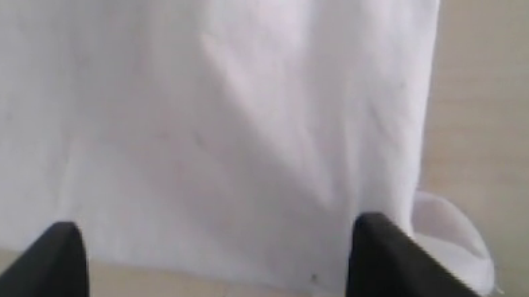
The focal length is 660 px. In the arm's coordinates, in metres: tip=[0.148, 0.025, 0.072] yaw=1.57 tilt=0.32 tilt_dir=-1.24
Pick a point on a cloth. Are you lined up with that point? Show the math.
Cloth: pixel (137, 18)
Where the gripper would land: (274, 148)
Offset right in the image ~ -0.047 m
Offset up in the image ~ 0.017 m
Image right, in the arm's axes = (cos(yaw), sin(yaw)) = (cos(1.57), sin(1.57)) = (0.001, 1.000)
Image up, in the arm's axes = (-sin(yaw), cos(yaw)) = (-1.000, 0.001)
Move = offset right * image right + offset up * image up = -0.047 * (0.001, 1.000) + 0.017 * (-1.000, 0.001) = (-0.017, -0.047) m
New position = tip + move = (0.148, 0.025) + (-0.017, -0.047) = (0.131, -0.022) m
Length of the move = sqrt((-0.017)**2 + (-0.047)**2) = 0.050 m
Lined up (within 0.02 m)? 0.050 >= 0.02, so no
